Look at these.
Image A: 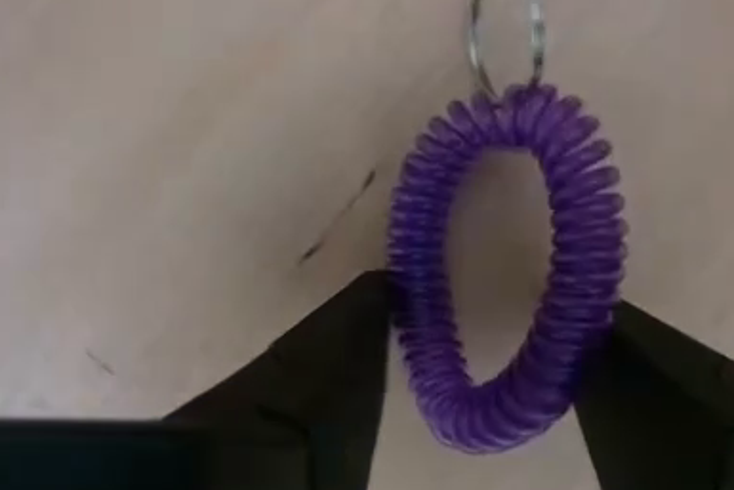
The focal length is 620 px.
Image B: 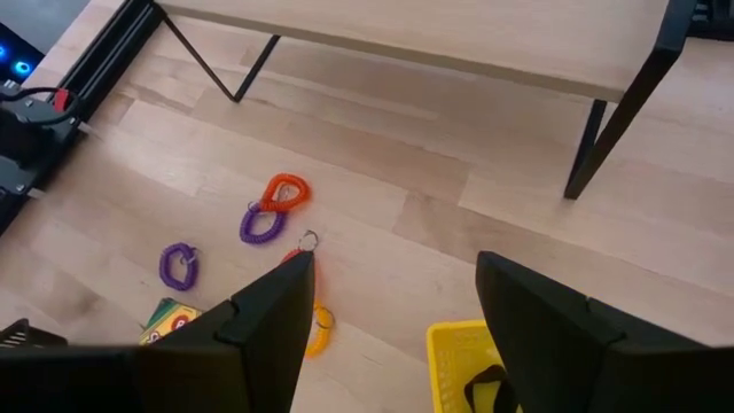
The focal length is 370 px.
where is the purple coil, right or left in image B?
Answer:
left
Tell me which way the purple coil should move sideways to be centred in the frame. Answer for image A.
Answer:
left
